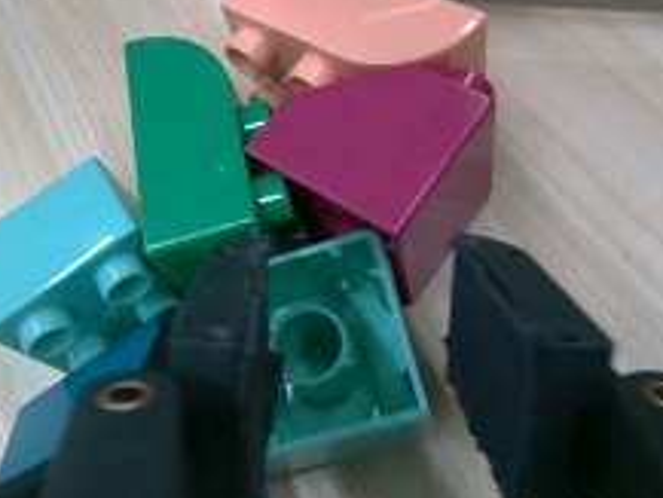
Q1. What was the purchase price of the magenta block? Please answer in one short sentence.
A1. The purchase price of the magenta block cannot be determined from the photo.

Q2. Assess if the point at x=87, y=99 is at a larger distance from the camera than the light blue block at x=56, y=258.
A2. yes

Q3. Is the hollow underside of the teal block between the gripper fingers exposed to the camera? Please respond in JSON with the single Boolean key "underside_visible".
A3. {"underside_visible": true}

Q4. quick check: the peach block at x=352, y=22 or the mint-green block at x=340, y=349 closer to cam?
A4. the mint-green block

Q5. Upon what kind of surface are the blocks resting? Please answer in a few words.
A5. A light wood-grain surface

